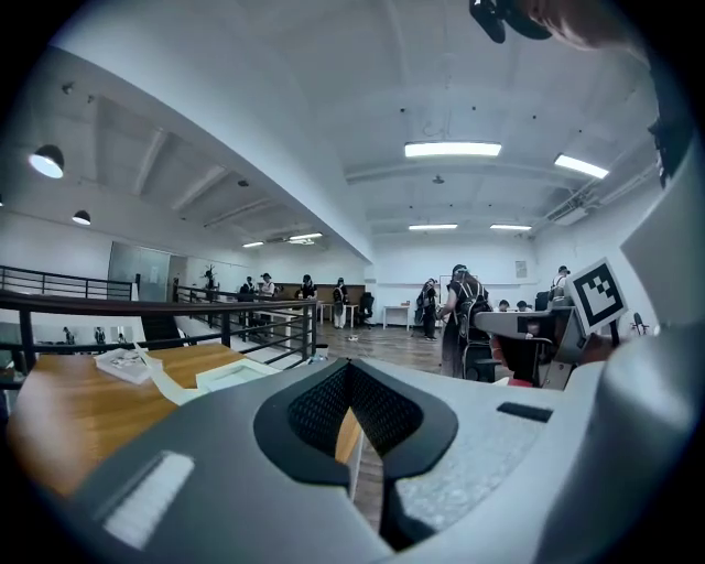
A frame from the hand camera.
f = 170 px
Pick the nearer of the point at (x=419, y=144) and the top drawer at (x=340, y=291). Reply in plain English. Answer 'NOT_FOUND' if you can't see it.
NOT_FOUND
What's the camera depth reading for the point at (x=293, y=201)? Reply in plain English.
Somewhere near 5.8 feet.
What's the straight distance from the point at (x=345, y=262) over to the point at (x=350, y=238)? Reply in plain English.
Just about 8.6 feet.
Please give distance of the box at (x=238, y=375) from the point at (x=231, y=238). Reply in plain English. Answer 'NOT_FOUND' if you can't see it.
Straight line: 24.0 feet.
